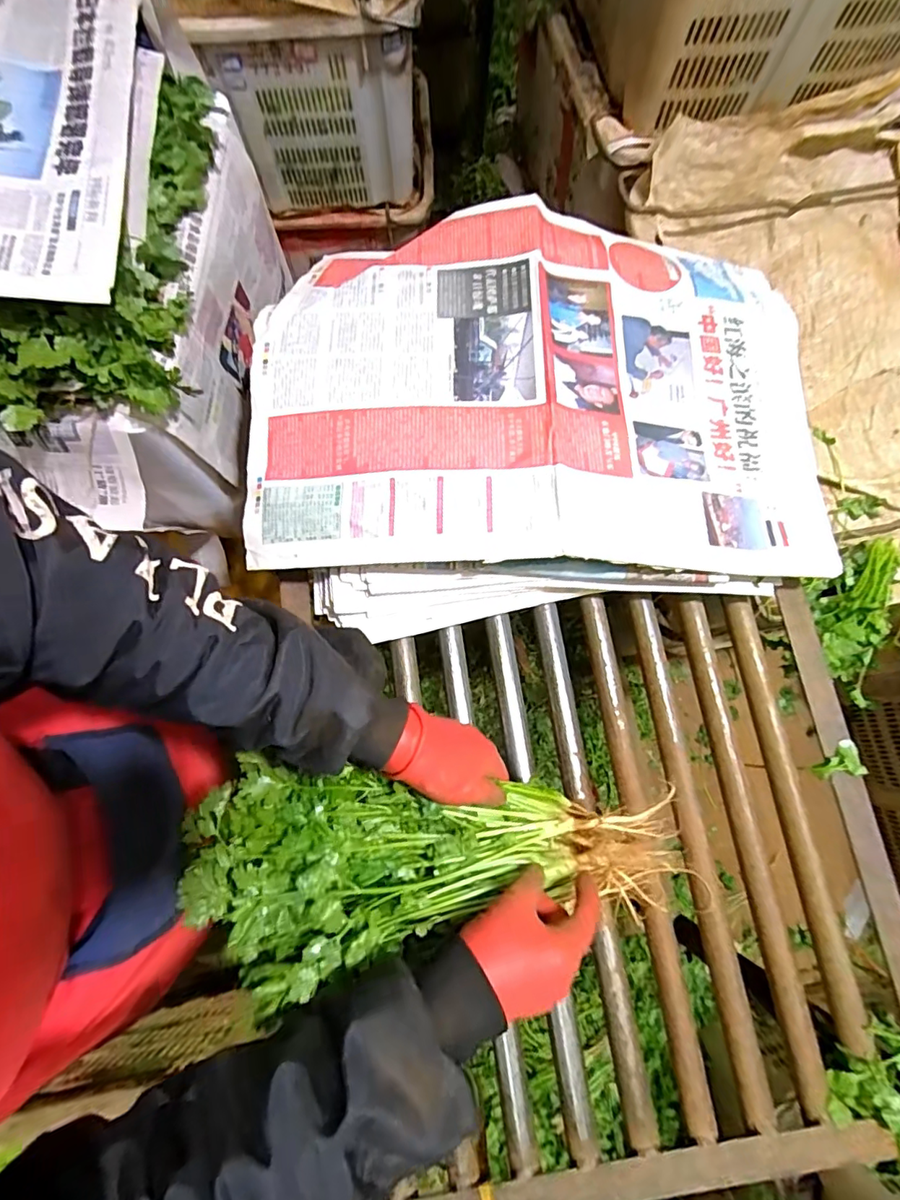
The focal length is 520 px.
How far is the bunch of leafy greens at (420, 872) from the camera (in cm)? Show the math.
Endpoints: (182, 826), (685, 869)
Real size ≈ 39.7 cm
Apparent size = sqrt((685 - 182)^2 + (869 - 826)^2) = 505 px
Distance from the camera = focal length * real size / apparent size = 520 * 39.7 / 505 = 40.9 cm
